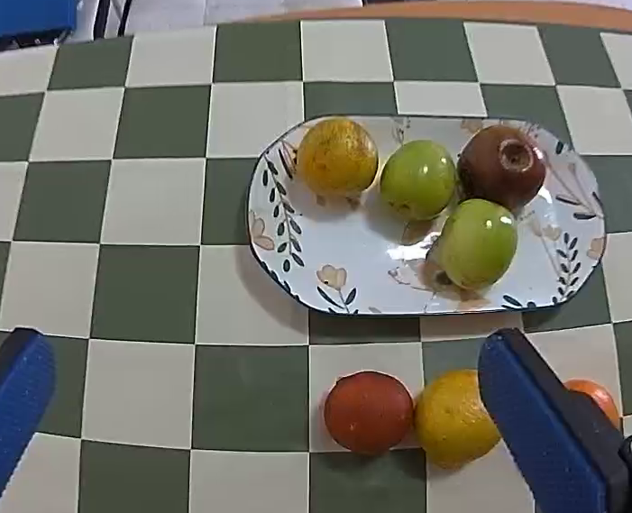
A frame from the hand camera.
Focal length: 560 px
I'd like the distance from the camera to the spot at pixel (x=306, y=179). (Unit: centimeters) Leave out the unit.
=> 39.7
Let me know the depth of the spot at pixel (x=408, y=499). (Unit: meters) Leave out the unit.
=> 0.359
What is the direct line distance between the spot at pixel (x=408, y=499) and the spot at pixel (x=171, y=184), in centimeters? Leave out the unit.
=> 30.2
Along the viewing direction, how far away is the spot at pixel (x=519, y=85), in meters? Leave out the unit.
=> 0.479
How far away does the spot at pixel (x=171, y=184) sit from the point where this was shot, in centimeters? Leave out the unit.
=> 43.4
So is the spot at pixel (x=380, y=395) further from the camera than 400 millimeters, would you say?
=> No.
